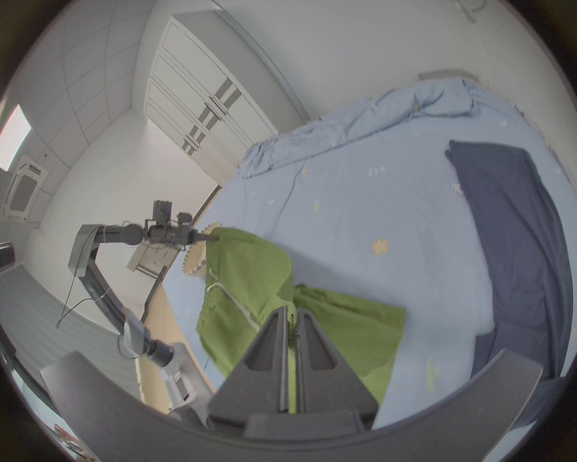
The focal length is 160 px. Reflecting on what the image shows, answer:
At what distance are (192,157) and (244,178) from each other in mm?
1611

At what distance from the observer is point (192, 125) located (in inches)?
55.92

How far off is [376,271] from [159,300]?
341.0cm

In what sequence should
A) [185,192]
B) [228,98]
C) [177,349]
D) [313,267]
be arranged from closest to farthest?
[313,267]
[177,349]
[228,98]
[185,192]

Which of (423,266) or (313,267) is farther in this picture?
(313,267)

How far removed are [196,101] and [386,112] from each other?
1.66m

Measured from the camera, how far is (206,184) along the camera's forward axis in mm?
2963

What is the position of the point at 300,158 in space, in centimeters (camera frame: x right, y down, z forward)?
(6.0, -35.6, 71.7)

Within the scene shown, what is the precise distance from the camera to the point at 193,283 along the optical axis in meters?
0.62

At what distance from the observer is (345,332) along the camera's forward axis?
0.663ft

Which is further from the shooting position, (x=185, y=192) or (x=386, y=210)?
(x=185, y=192)

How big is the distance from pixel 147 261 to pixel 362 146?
145.53 inches

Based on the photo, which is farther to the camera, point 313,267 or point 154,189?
point 154,189

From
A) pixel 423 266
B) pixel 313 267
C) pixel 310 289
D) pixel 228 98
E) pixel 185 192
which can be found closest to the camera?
pixel 423 266

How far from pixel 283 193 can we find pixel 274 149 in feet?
1.50

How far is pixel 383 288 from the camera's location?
9.18 inches

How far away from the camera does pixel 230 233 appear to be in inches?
16.83

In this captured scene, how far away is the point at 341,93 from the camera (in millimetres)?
1109

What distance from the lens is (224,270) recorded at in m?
0.40

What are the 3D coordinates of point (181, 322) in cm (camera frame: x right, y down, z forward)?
(-43.6, 37.6, 50.7)

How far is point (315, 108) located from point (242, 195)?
1.28 meters

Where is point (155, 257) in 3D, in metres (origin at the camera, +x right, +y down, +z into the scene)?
(-2.638, 0.528, 2.495)

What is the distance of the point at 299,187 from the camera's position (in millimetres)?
565
